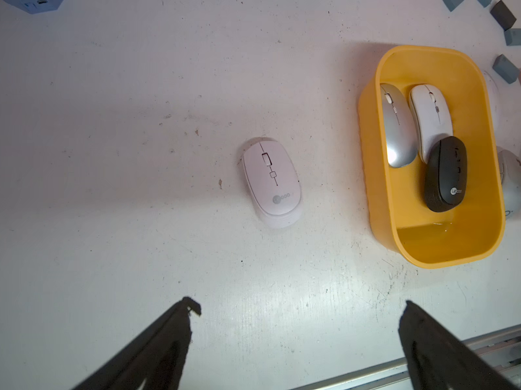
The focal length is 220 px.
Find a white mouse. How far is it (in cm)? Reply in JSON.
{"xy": [271, 182], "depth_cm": 24.6}
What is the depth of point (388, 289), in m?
0.298
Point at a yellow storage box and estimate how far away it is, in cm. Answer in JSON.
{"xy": [448, 243], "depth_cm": 29.5}
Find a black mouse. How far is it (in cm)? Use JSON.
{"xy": [445, 176], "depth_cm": 28.8}
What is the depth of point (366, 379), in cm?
27.9
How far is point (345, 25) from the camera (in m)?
0.317
